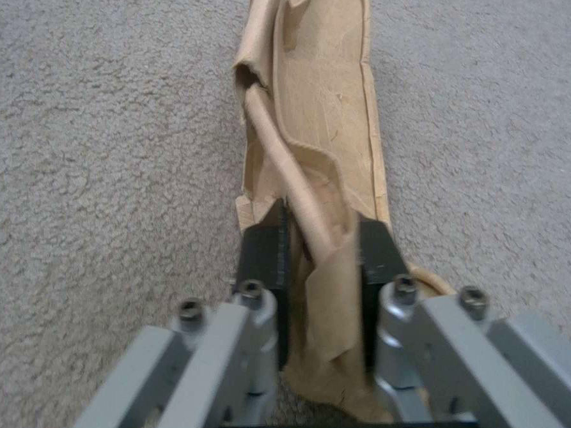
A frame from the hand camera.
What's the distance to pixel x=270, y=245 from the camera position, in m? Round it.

0.10 m

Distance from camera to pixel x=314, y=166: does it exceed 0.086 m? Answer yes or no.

yes

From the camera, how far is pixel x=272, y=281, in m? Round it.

0.09 m

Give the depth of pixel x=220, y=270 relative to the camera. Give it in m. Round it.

0.15 m

